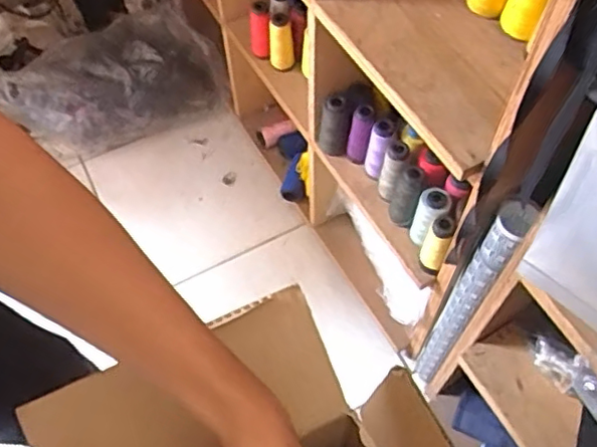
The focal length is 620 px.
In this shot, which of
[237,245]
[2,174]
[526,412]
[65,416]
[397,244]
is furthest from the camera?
[237,245]

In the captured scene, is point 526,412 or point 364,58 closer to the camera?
point 364,58

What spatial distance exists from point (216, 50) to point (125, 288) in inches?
45.82

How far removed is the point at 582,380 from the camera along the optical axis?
0.540 m

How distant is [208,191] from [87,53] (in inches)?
16.27

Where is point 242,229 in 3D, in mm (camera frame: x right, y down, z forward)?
(-123, 12, 1394)

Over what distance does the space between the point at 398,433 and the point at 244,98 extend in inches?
45.05

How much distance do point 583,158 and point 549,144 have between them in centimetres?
24.8

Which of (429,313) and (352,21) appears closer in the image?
(352,21)

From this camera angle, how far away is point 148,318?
349mm

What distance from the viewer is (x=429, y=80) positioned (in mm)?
730

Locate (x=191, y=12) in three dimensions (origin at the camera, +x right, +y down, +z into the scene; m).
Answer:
(-0.246, -0.486, 1.418)

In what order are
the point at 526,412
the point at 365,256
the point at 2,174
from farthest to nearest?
the point at 365,256
the point at 526,412
the point at 2,174

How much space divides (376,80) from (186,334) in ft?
1.595

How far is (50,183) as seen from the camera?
0.329m

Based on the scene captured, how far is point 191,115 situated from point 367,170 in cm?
60.5

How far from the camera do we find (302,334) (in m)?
0.497

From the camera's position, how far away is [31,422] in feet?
1.510

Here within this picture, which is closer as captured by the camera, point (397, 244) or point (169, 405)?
point (169, 405)

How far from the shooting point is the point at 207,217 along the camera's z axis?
4.712 ft

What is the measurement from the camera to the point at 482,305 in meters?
0.824

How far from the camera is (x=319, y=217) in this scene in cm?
130.6

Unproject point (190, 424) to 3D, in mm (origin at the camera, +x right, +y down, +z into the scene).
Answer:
(-81, 151, 484)
